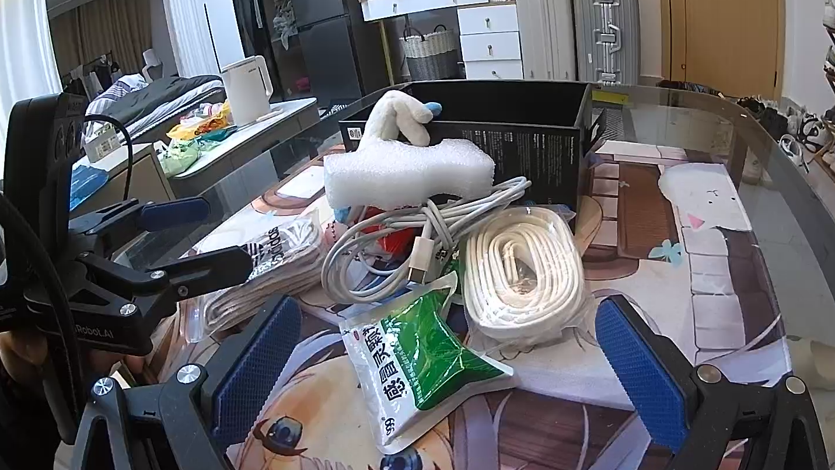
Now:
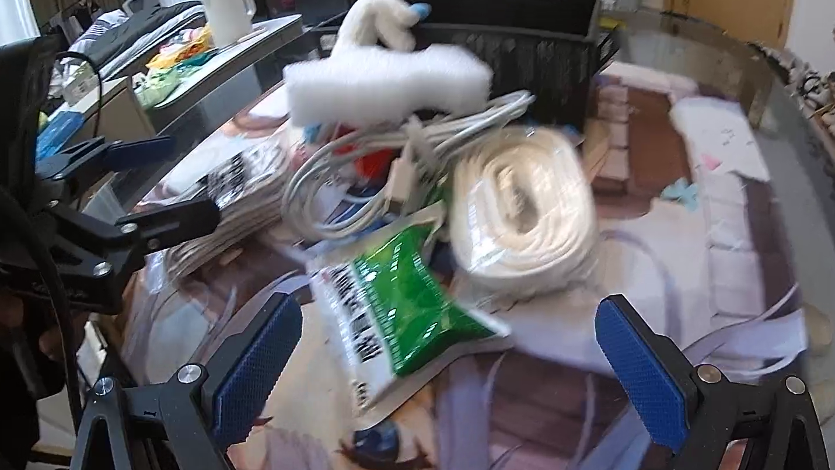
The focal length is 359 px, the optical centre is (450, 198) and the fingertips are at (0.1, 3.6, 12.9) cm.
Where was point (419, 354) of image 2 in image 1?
[438, 391]
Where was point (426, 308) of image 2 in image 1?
[444, 354]
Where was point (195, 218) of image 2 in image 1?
[225, 266]
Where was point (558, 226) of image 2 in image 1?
[554, 284]
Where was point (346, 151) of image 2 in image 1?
[373, 230]
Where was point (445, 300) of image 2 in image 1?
[460, 347]
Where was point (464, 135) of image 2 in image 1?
[473, 215]
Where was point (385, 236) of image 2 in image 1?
[409, 300]
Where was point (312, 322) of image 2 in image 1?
[345, 370]
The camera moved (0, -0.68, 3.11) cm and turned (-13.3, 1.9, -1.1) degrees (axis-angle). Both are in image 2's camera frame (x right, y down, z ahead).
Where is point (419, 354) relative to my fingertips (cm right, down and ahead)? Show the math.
In image 1: (438, 391)
Lens distortion: too large to triangulate
Depth: about 11.2 cm
Right of the camera: about -1.0 cm
Down from the camera: about 5.2 cm
From the fingertips = (right, down, depth) - fingertips = (-1.0, 5.2, 11.2) - (0.1, 3.6, 12.9) = (-1.1, 1.6, -1.7) cm
Would the fingertips close on that exact spot? maybe
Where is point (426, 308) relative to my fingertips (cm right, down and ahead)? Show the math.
In image 1: (444, 354)
Lens distortion: too large to triangulate
Depth: about 12.0 cm
Right of the camera = (x - centre x) * depth / focal length = (426 - 450) * 12.0 / 359 = -0.8 cm
Down from the camera = (y - centre y) * depth / focal length = (308 - 198) * 12.0 / 359 = 3.7 cm
From the fingertips = (right, down, depth) - fingertips = (-0.8, 3.7, 12.0) - (0.1, 3.6, 12.9) = (-0.9, 0.1, -0.9) cm
Would the fingertips close on that exact spot? yes
